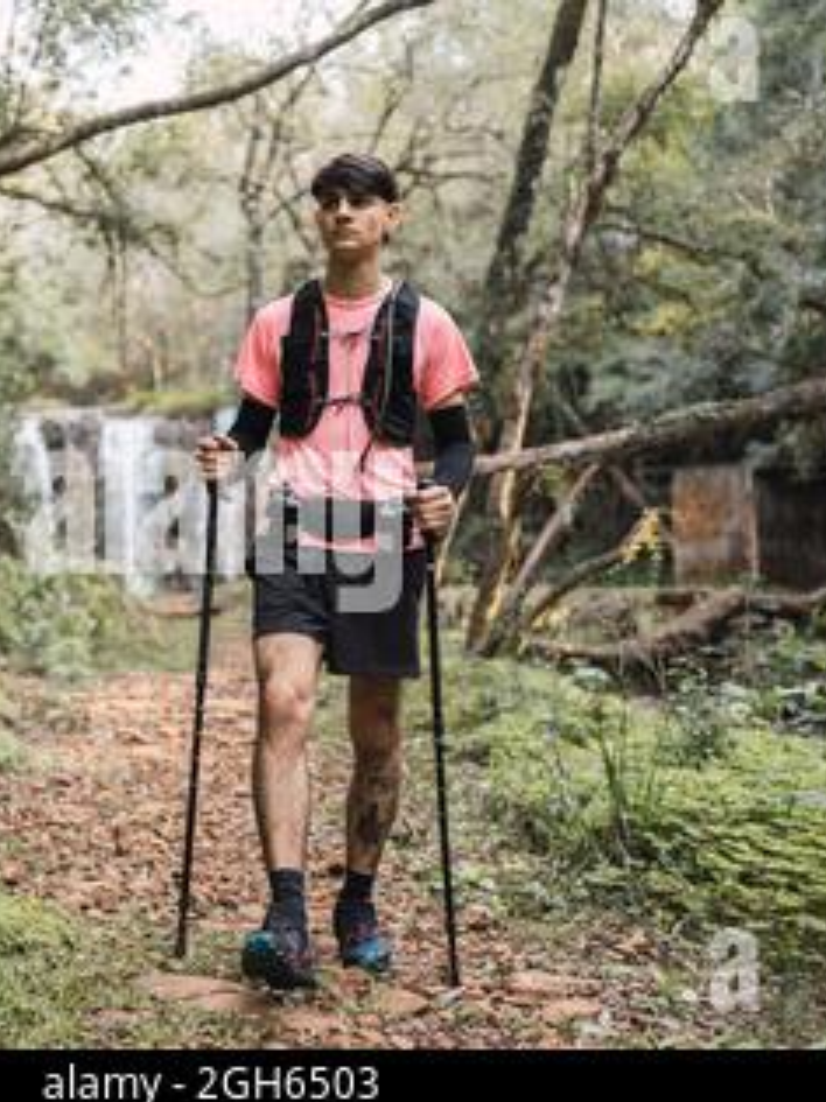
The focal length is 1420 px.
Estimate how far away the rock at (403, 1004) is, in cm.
396.7
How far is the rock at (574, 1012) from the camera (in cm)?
390.2
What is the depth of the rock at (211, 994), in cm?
395.1
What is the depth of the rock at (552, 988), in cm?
412.9
